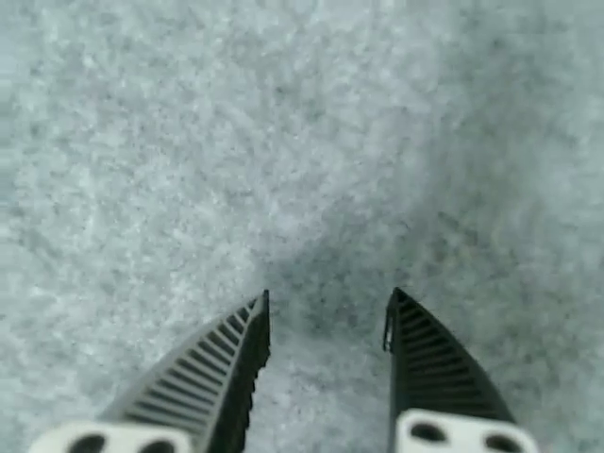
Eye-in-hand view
depth to point (244,101) ... 124 mm
point (352,343) to point (294,280) straight line ... 28 mm
depth reading for point (333,202) ... 130 mm
depth reading for point (228,217) ... 129 mm
measured depth of point (590,202) ... 137 mm
point (514,208) distance from lens ... 135 mm
measured depth of point (294,280) ... 133 mm
Euclidean distance point (514,208) to point (590,202) ... 25 mm
